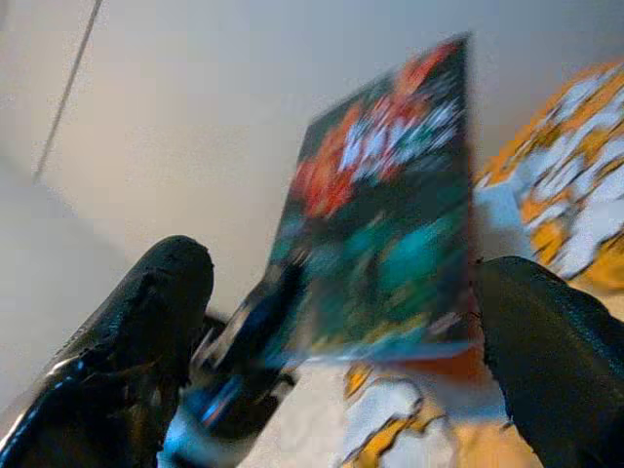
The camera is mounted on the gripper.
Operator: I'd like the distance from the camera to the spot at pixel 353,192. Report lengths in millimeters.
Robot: 253 mm
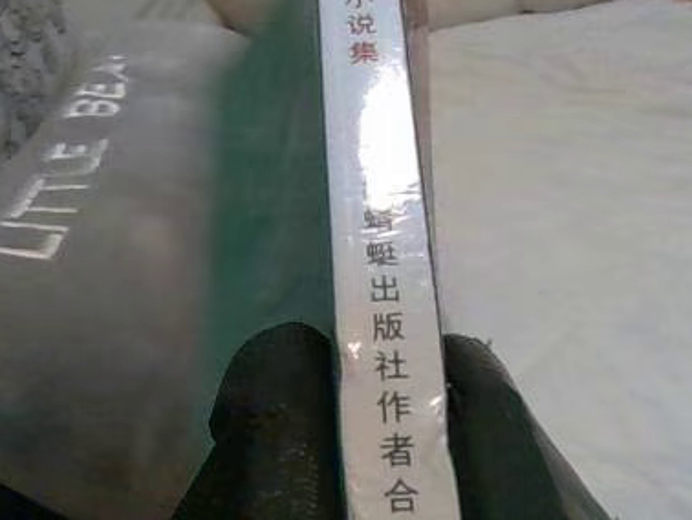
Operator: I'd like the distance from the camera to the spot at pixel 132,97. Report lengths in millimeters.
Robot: 325 mm
